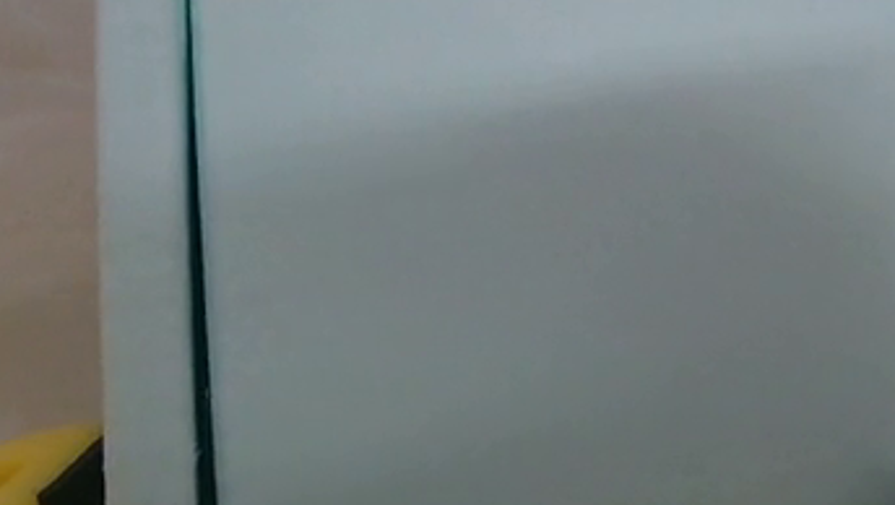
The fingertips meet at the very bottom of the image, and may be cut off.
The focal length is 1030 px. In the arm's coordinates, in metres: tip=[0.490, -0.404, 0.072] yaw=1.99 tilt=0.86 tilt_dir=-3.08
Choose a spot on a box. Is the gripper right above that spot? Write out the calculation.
Box: pixel (565, 290)
Spot straight below the gripper: (543, 488)
Offset right in the image: about -0.001 m
Offset up in the image: about 0.018 m
Image right, in the arm's axes = (cos(yaw), sin(yaw)) = (cos(1.99), sin(1.99)) = (-0.407, 0.913)
Image up, in the arm's axes = (-sin(yaw), cos(yaw)) = (-0.913, -0.407)
Move = offset right * image right + offset up * image up = -0.001 * (-0.407, 0.913) + 0.018 * (-0.913, -0.407) = (-0.016, -0.008) m
Goal = tip + move = (0.490, -0.404) + (-0.016, -0.008) = (0.474, -0.412) m
Distance to move = sqrt((-0.016)^2 + (-0.008)^2) = 0.018 m
Lined up (within 0.02 m)? 0.018 < 0.02, so yes
